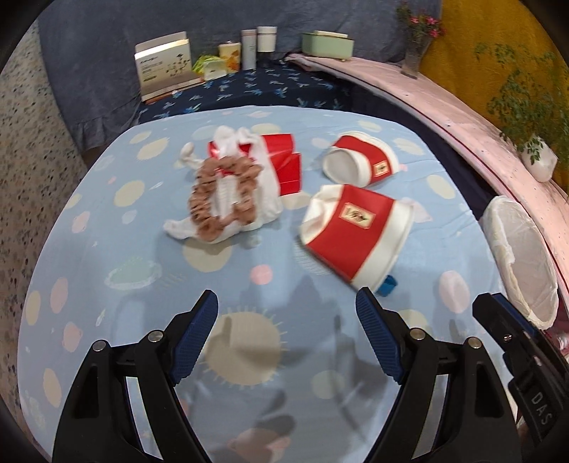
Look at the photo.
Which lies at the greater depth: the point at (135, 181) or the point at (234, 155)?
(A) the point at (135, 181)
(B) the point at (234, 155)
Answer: A
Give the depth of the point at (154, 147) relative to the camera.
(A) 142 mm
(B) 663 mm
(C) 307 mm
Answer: C
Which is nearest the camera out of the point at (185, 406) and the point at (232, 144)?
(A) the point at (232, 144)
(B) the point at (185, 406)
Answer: B
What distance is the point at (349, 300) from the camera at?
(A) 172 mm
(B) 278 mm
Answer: A
